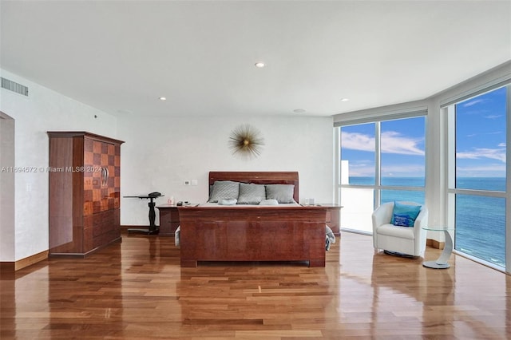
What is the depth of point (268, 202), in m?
5.021
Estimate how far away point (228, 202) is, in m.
5.006
